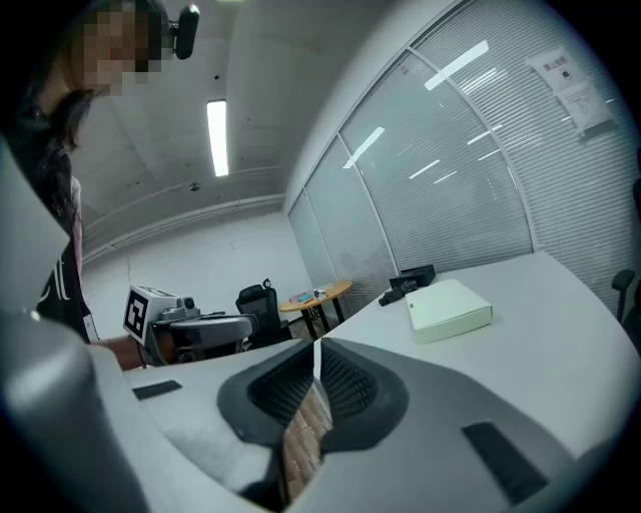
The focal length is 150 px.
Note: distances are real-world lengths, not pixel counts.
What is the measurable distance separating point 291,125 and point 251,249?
91.48 inches

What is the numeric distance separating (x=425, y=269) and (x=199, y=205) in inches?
155.10

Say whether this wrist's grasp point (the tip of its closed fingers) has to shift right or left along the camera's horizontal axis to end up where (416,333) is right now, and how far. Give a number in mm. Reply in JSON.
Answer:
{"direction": "right", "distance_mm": 282}

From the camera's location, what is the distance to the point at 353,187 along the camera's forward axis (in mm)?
1453

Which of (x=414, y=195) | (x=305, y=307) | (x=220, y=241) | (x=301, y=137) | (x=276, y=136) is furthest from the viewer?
(x=220, y=241)

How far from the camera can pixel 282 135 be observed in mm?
2234

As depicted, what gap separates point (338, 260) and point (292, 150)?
1925 millimetres

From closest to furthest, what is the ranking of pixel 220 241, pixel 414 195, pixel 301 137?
pixel 414 195, pixel 301 137, pixel 220 241

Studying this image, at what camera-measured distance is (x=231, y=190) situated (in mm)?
2841

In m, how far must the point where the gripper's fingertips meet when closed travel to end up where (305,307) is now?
1.386

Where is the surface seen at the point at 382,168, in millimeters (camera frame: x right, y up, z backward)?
(512, 758, -1116)

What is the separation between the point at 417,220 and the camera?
1.017 metres

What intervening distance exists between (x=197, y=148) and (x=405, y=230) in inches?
124.63

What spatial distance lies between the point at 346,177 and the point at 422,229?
94.6 cm

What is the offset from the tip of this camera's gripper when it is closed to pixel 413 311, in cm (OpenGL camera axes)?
(33.5, -13.5, -37.1)

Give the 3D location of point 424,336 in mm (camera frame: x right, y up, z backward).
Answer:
(298, -225, -361)

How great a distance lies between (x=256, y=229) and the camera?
2.901 meters

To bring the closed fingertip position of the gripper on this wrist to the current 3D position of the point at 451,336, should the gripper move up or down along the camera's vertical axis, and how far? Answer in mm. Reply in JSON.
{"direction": "down", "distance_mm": 168}

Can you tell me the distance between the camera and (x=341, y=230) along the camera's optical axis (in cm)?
181.4

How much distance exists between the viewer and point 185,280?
7.460ft

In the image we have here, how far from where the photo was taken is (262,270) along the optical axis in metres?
2.816

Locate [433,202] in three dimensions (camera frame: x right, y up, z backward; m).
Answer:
(0.772, 0.385, -0.871)

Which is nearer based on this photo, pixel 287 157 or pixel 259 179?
pixel 287 157

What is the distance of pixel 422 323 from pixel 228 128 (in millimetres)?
3128

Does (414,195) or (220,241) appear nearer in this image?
(414,195)

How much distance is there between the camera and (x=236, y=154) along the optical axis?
229.7cm

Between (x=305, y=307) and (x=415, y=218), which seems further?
(x=305, y=307)
